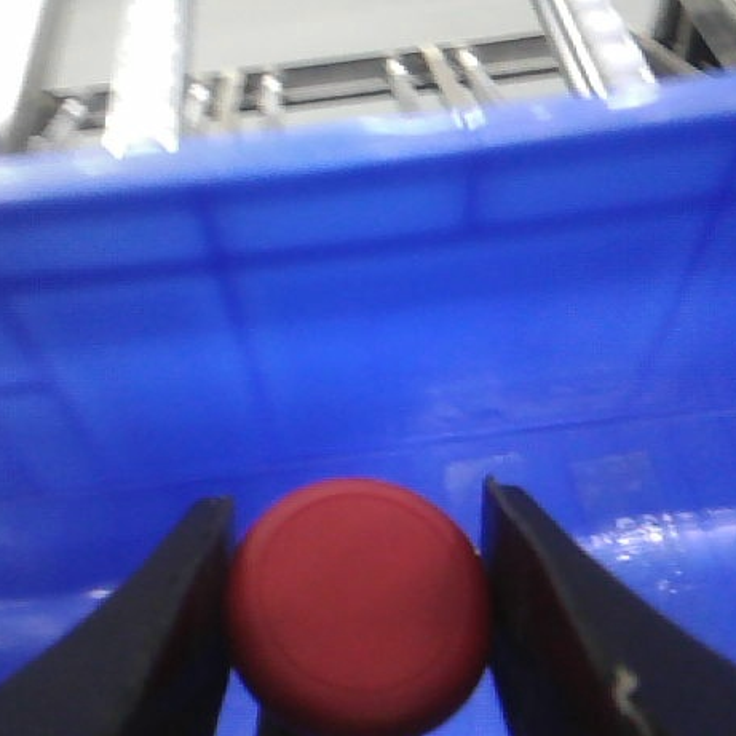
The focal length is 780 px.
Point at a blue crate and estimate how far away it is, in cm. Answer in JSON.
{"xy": [588, 302], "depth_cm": 25.3}
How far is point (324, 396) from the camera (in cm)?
28.1
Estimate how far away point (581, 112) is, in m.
0.202
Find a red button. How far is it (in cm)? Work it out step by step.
Location: (360, 601)
Edge pixels: (229, 608), (487, 608)
Size in pixels = 487 - 229 = 258 px
Real size ~ 3.3 cm
Distance = focal length * real size / size in pixels = 780 * 3.3 / 258 = 10.0 cm
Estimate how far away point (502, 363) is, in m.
0.275
